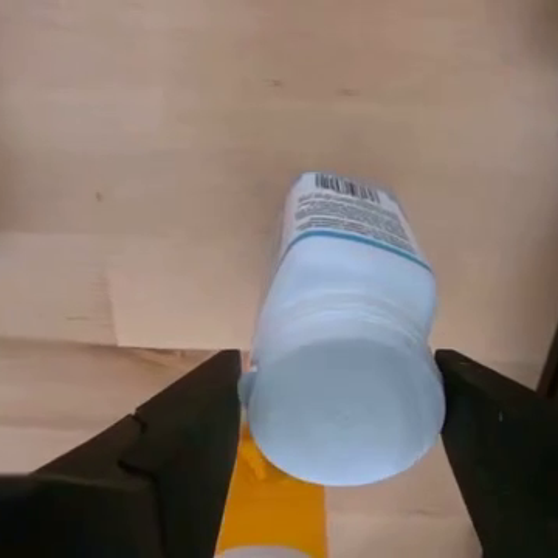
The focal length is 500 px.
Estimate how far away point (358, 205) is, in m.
0.139
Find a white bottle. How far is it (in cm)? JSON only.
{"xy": [343, 365], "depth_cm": 9.5}
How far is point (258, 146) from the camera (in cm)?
15.9
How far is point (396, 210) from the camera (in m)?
0.150
